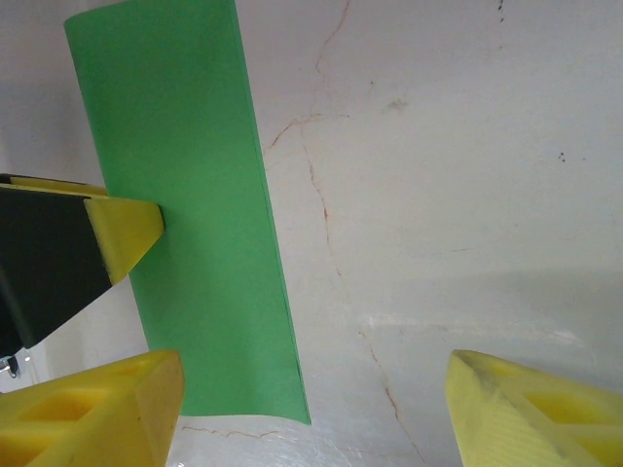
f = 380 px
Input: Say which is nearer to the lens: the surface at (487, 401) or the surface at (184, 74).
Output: The surface at (487, 401).
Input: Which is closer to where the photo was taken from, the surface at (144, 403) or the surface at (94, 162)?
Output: The surface at (144, 403).
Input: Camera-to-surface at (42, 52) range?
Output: About 23.4 cm.
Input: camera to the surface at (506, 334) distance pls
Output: About 11.4 cm.
